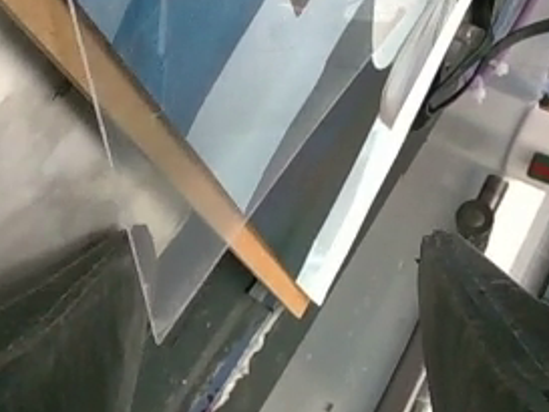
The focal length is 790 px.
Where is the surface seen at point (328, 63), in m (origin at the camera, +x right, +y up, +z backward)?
(0.013, 0.035, -0.190)

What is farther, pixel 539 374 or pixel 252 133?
pixel 252 133

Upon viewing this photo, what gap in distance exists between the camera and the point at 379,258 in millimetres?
392

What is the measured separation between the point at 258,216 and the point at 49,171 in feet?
0.268

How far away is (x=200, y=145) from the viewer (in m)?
0.152

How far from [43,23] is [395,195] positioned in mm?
279

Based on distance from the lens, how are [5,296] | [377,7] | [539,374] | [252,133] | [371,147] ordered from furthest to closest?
1. [371,147]
2. [377,7]
3. [252,133]
4. [5,296]
5. [539,374]

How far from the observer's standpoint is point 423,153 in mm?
381

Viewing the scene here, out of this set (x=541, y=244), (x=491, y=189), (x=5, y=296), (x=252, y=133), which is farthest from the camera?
(x=541, y=244)

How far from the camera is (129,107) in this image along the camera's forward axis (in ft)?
0.409

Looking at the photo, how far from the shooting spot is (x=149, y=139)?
0.445 feet

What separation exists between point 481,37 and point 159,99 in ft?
0.828

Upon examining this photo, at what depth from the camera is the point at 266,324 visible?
0.833 ft

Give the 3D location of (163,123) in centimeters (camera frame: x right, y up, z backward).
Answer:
(-1.9, 1.4, -13.6)

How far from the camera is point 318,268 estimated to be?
26.3cm

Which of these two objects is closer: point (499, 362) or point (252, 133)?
point (499, 362)

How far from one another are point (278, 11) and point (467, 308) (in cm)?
7.6

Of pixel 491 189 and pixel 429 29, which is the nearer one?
pixel 429 29

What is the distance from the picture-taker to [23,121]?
11.0 cm

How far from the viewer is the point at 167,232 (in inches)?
6.50

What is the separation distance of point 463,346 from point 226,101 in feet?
0.230

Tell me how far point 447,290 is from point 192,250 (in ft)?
0.256

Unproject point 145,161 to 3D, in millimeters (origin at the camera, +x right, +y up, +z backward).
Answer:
(-23, 8, -143)
